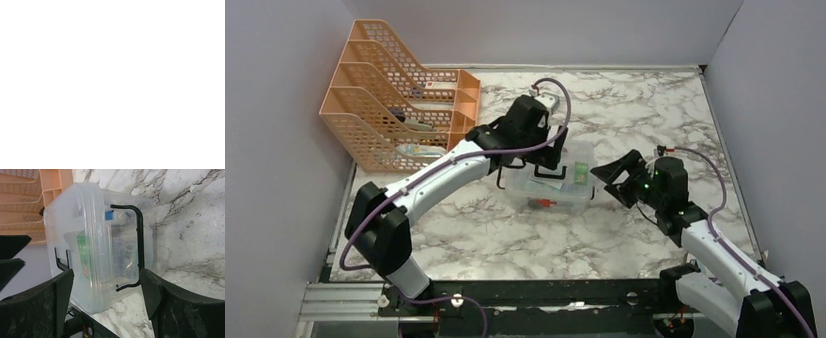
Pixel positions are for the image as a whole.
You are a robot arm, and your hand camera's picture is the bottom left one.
Question: Sideways distance, fingertips to the box at (95, 239)? (in inches)
Answer: 0.5 inches left

Question: Along the direction of approach, how far does the box at (95, 239) lie ahead of the tips? (in inches)
Answer: 1.3 inches

